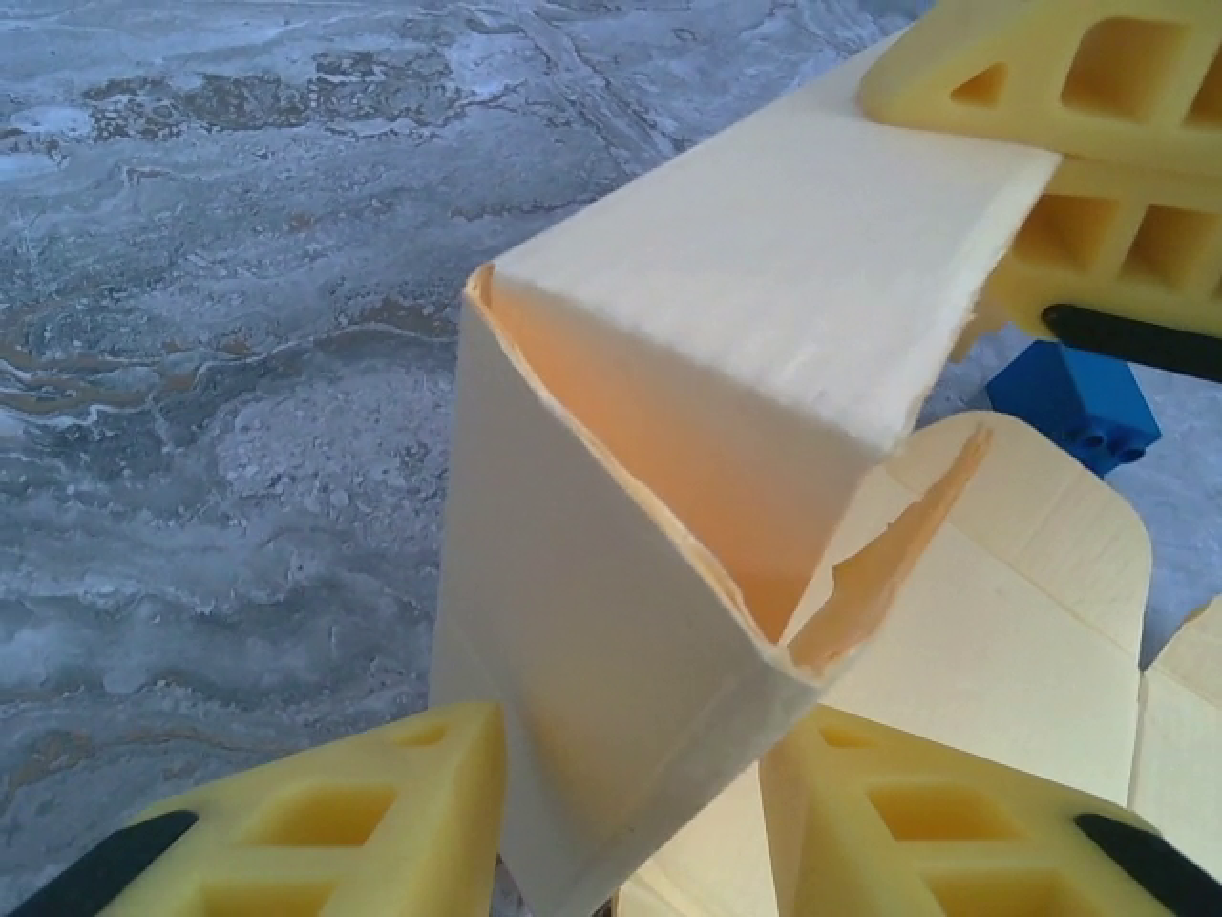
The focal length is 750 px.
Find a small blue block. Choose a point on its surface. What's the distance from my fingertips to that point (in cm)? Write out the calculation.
Where the fingertips would meet: at (630, 741), depth: about 9.3 cm
Small blue block: at (1079, 402), depth: about 23.3 cm
Forward = object depth - fingertip depth = 23.3 - 9.3 = 14.0 cm
Right of the fingertips: about 14.3 cm
Down from the fingertips: about -5.3 cm
Straight-line distance = sqrt(forward^2 + right^2 + down^2) = sqrt(14.0^2 + 14.3^2 + (-5.3)^2) = 20.7 cm
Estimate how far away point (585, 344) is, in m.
0.062
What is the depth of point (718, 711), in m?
0.061
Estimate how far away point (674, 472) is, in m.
0.061
